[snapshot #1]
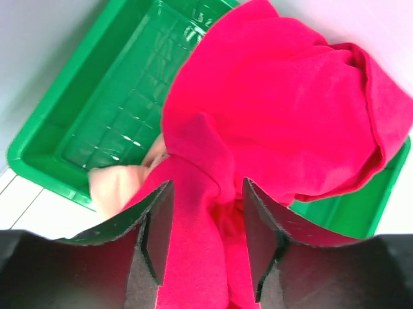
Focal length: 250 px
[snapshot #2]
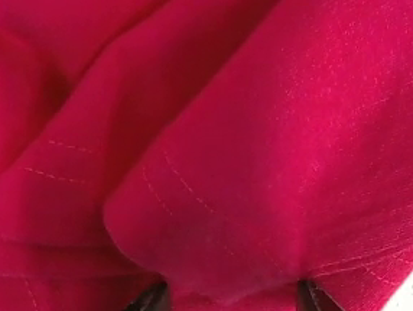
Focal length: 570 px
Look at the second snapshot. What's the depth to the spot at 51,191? about 121mm
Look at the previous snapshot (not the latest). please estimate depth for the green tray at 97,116 about 273mm
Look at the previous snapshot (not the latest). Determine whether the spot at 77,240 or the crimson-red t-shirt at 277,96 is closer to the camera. the spot at 77,240
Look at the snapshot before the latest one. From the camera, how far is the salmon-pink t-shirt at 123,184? about 217mm
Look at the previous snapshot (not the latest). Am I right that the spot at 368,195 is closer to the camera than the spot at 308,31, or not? no
